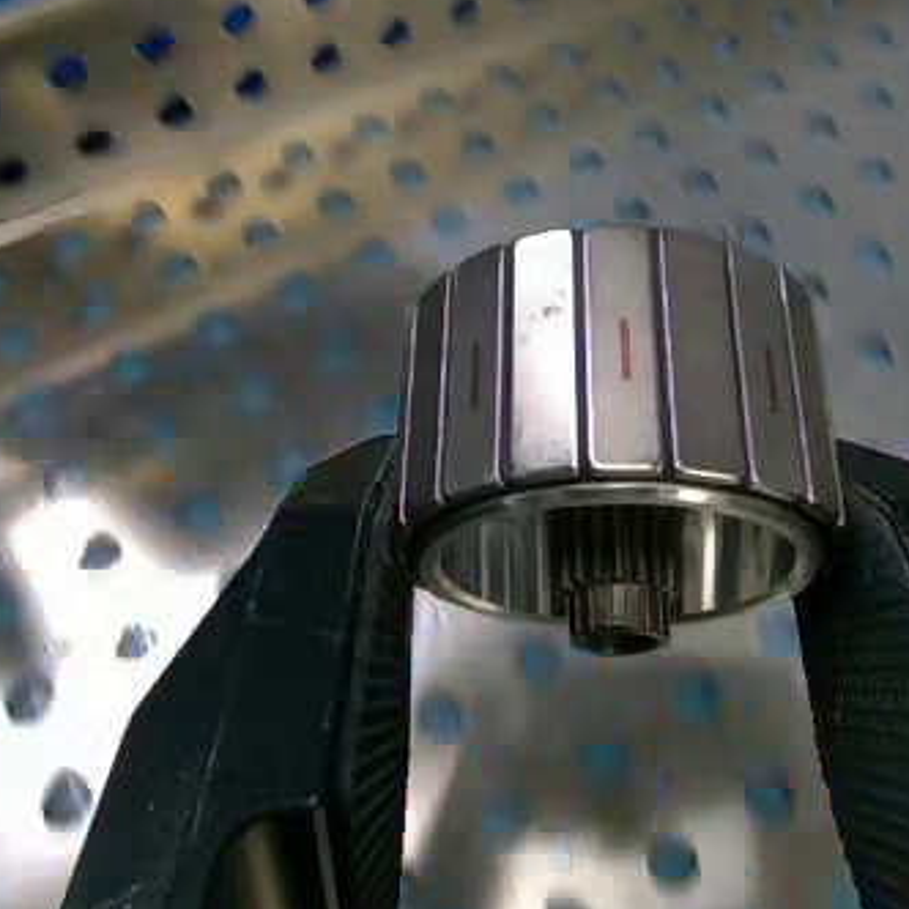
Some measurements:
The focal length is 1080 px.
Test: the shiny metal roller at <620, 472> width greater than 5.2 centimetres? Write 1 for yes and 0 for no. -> 0
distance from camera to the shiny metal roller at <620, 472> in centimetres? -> Approx. 7.3 centimetres.
